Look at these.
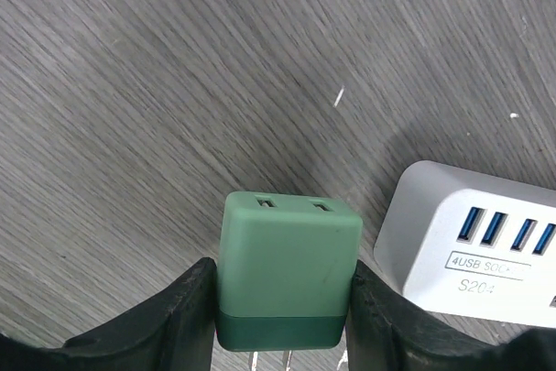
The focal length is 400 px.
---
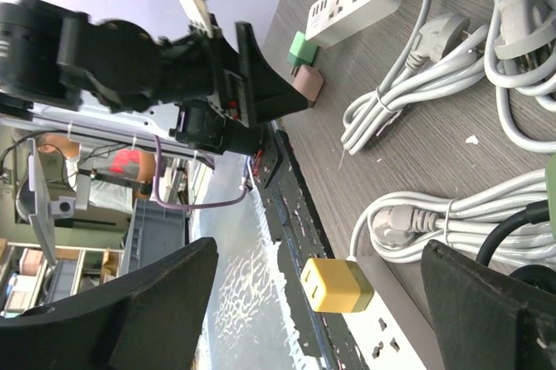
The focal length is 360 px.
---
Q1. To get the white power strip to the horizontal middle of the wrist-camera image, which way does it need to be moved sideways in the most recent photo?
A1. Left.

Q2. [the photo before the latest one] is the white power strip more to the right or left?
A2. Right.

